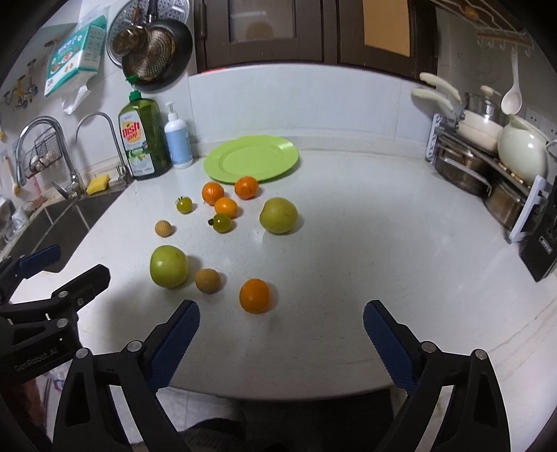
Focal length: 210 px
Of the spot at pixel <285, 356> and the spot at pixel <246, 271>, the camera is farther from the spot at pixel <246, 271>.
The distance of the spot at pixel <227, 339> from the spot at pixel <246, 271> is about 8.8 cm.
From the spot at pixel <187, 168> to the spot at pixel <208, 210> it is 24.8 cm.
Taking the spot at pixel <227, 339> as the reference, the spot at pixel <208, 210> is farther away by 16.5 cm.
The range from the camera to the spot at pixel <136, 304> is 21.2 cm.
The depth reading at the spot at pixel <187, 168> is 51.4 cm.
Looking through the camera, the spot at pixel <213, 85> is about 44.3 cm away.
